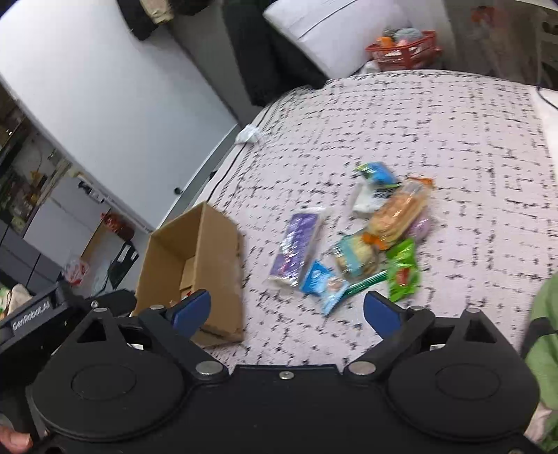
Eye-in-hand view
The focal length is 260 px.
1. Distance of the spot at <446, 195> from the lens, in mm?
279 mm
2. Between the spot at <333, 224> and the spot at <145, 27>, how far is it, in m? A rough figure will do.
1.45 m
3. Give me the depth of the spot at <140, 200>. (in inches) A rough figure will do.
50 in
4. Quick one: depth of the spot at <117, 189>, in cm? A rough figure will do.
115 cm
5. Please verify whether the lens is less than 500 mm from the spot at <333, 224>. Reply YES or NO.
YES
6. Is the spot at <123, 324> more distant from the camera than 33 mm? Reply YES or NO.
YES
